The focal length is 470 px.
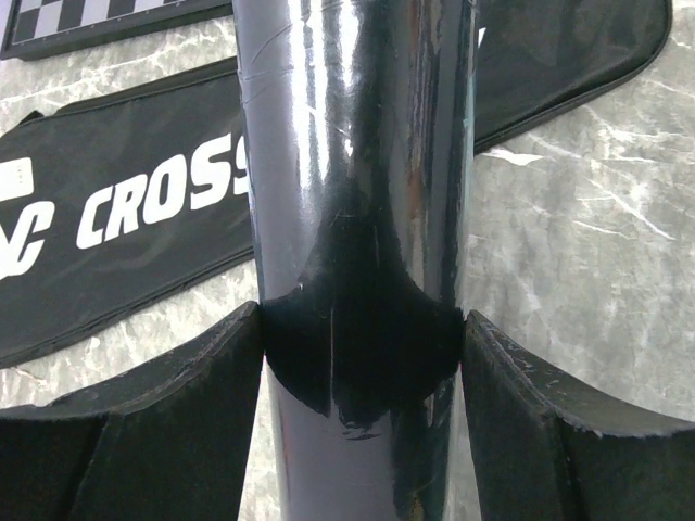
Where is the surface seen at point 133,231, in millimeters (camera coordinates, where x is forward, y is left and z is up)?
(400, 175, 24)

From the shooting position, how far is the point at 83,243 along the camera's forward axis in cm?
42.8

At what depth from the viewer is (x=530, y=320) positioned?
25.2 cm

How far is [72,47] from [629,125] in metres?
0.51

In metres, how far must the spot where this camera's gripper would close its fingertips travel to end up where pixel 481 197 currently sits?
0.16

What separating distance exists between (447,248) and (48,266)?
43.2cm

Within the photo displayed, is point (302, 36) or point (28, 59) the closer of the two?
point (302, 36)

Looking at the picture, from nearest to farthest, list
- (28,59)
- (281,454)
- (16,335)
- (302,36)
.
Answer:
(302,36) → (281,454) → (16,335) → (28,59)

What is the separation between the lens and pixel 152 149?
1.329 feet

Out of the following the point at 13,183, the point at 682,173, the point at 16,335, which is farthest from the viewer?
the point at 13,183

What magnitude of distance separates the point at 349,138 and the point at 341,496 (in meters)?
0.10

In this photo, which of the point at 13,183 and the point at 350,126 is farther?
the point at 13,183

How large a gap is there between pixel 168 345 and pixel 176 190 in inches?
4.79

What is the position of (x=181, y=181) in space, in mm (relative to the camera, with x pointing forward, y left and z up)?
(383, 130, 62)

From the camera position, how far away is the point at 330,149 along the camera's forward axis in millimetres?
110

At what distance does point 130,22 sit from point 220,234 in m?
0.23

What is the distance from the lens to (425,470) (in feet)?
0.45

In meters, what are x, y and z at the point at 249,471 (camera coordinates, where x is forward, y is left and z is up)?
(0.316, 0.065, -0.141)

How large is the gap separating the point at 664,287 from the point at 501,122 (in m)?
0.13

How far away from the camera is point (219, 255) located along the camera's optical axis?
35.3 cm

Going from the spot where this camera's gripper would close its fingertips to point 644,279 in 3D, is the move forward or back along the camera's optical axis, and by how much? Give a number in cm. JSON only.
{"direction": "forward", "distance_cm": 8.0}

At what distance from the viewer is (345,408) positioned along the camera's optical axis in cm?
12.7

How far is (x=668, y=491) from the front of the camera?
45 mm

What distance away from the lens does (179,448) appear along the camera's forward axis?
0.09 meters

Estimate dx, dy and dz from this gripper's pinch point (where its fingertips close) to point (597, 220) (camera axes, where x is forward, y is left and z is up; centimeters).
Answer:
(9.5, -13.0, 4.0)

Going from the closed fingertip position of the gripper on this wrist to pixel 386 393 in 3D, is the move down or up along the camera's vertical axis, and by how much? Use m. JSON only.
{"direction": "down", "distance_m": 0.018}

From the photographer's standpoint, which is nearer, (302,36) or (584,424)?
(584,424)
